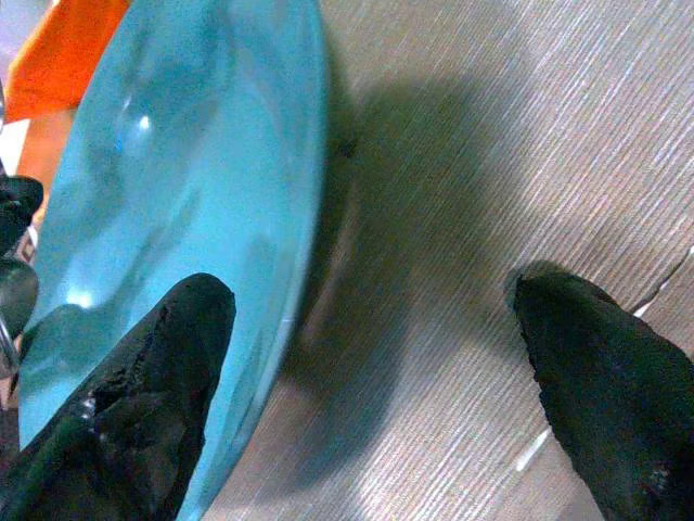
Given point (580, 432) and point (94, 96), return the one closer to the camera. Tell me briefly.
It's point (580, 432).

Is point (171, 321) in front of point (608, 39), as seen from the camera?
yep

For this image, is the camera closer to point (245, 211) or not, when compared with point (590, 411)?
nope

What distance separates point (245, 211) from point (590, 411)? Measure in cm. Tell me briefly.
My estimate is 11.5 cm.

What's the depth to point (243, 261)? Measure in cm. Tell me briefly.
It's roughly 14.4 cm from the lens.

